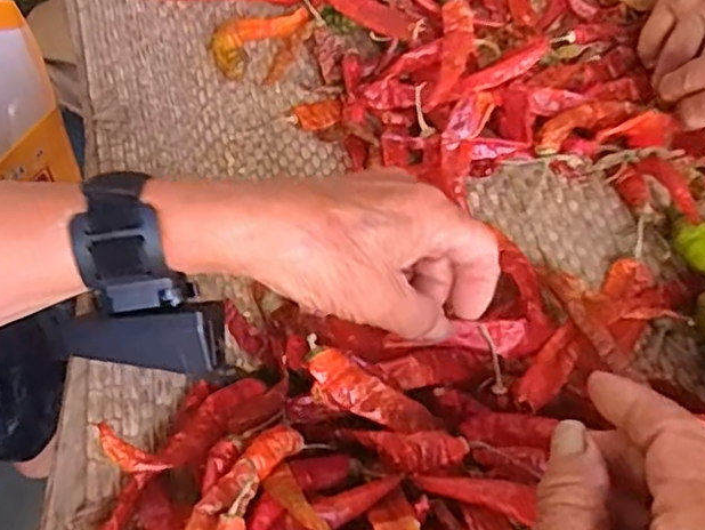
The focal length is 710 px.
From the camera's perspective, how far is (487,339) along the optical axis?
0.349m

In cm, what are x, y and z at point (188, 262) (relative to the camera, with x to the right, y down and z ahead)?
(-6.6, -0.1, 27.9)

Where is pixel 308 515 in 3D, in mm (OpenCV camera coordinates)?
(-19, 94, 278)

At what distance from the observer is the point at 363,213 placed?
287 mm

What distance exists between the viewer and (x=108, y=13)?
0.434 meters

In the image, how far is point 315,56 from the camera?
0.482 m

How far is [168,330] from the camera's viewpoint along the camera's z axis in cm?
29.6

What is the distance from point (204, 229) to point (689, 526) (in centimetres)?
17.6

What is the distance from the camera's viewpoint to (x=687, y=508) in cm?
21.5

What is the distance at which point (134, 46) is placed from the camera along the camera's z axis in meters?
0.435

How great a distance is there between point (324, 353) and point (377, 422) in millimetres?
39

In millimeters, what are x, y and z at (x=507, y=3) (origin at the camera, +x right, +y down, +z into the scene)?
(114, -199, 549)

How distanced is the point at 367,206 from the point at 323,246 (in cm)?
2.6

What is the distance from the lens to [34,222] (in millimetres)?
260

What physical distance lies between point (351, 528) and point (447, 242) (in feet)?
0.405

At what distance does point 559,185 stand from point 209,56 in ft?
0.805

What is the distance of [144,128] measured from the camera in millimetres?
408
